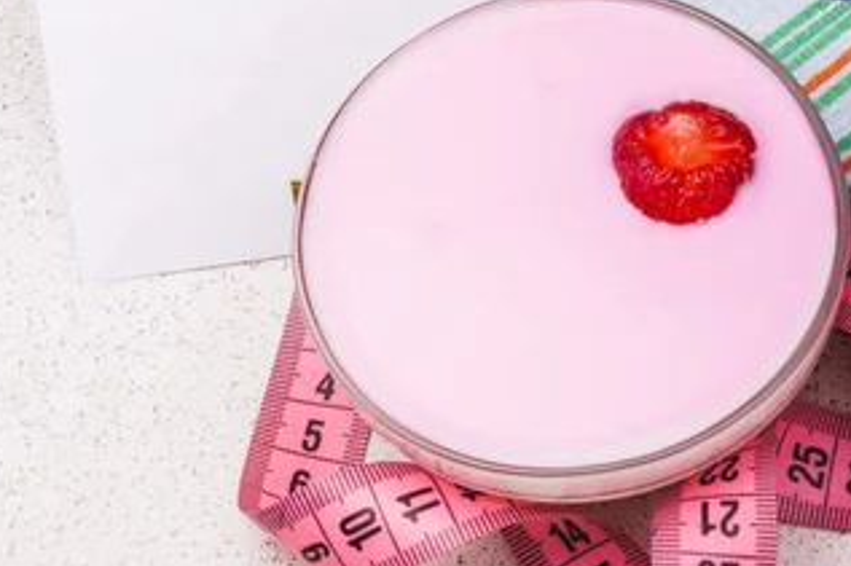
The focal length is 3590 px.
The camera is separated from the pink measuring tape by 55 cm.
The range from the camera to the pink yogurt is 56 cm.
Judging by eye, the spot at column 224, row 213 is 61 cm from the camera.
Measured in 3D, the distance from the pink measuring tape near column 723, row 502 to the pink yogurt near column 557, row 253 is 5 cm.
